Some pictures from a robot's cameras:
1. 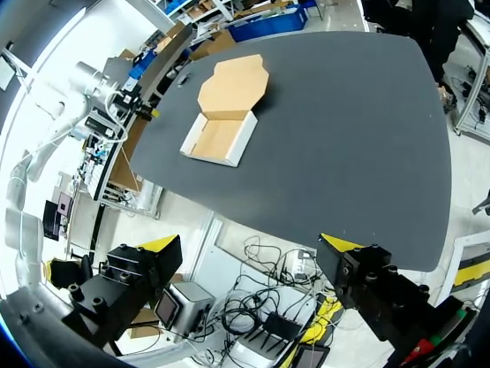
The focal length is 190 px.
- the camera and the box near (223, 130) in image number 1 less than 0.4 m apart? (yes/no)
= no
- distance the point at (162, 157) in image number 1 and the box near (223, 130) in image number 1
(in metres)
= 0.285
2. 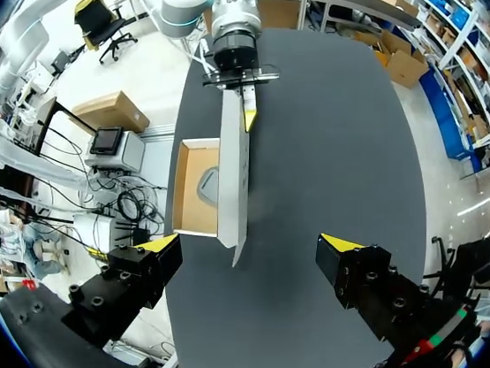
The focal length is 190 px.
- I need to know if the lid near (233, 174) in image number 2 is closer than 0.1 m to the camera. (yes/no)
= no
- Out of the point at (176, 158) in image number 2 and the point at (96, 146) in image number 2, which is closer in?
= point at (176, 158) in image number 2
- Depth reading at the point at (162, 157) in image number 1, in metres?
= 0.649
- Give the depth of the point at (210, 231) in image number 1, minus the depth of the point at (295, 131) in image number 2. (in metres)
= 0.936
